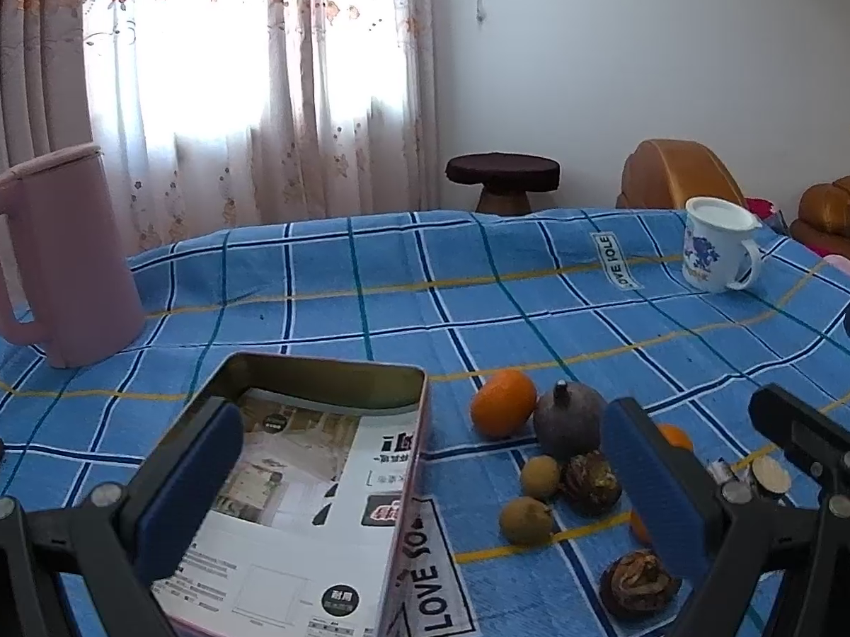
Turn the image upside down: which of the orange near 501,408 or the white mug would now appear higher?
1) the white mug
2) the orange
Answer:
2
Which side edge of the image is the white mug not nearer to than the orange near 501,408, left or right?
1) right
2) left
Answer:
2
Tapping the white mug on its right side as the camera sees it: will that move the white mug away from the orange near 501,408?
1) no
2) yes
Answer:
1
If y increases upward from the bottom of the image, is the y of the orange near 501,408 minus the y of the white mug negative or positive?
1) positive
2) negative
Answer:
2
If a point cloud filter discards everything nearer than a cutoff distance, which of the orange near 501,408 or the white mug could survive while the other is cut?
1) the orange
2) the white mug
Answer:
2
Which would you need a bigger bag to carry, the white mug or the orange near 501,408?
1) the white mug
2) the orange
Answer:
1
